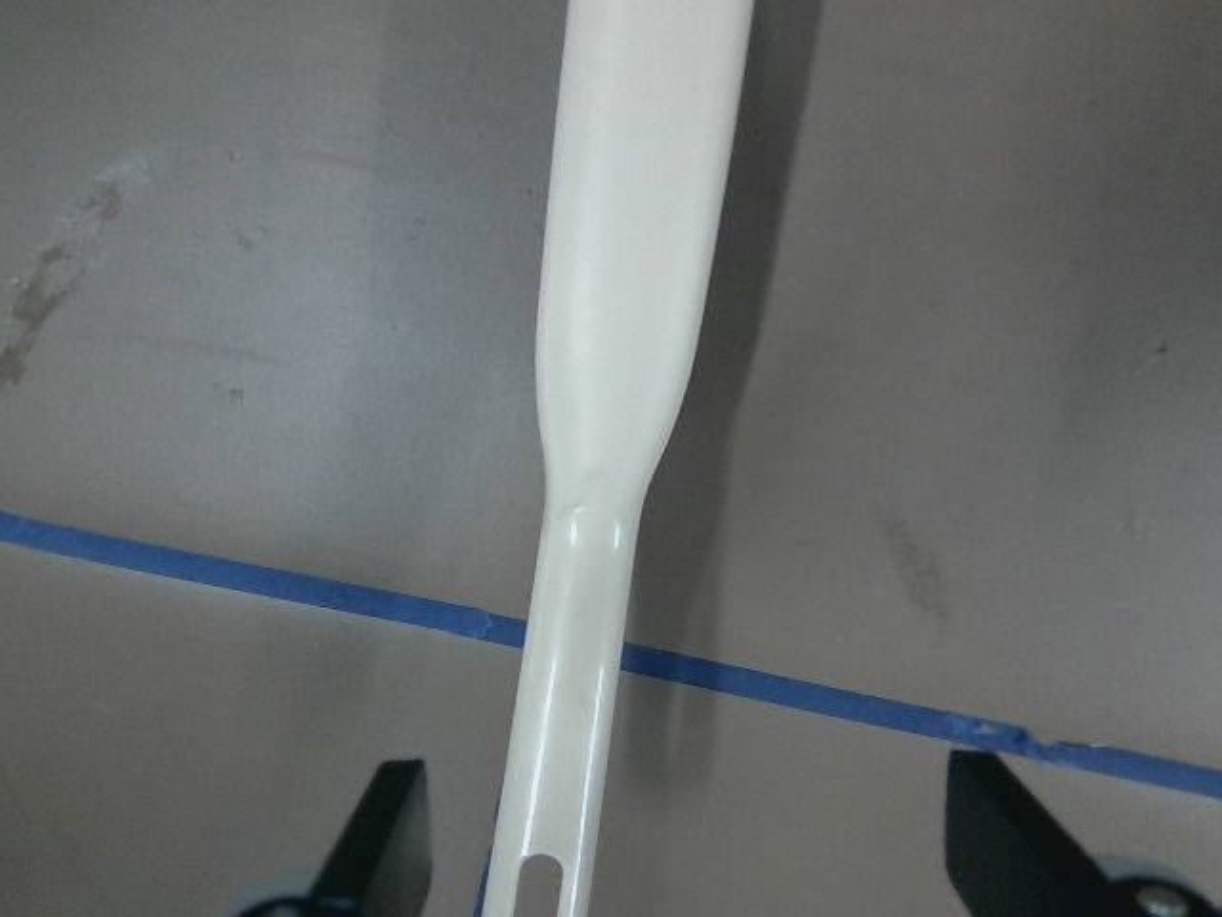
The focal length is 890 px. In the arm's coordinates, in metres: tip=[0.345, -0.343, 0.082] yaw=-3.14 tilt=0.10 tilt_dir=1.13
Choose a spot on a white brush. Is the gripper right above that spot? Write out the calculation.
White brush: at (652, 75)
Going straight down, the gripper lands at: (671, 582)
Gap right in the image ≈ -0.004 m
Gap up in the image ≈ 0.128 m
Image right, in the arm's axes = (cos(yaw), sin(yaw)) = (cos(-3.14), sin(-3.14)) = (-1.000, -0.002)
Image up, in the arm's axes = (-sin(yaw), cos(yaw)) = (0.002, -1.000)
Move = gap right * image right + gap up * image up = -0.004 * (-1.000, -0.002) + 0.128 * (0.002, -1.000) = (0.004, -0.128) m
Goal = tip + move = (0.345, -0.343) + (0.004, -0.128) = (0.349, -0.471) m
Distance to move = sqrt(0.004^2 + (-0.128)^2) = 0.128 m
Lined up (within 0.02 m)? 0.128 >= 0.02, so no
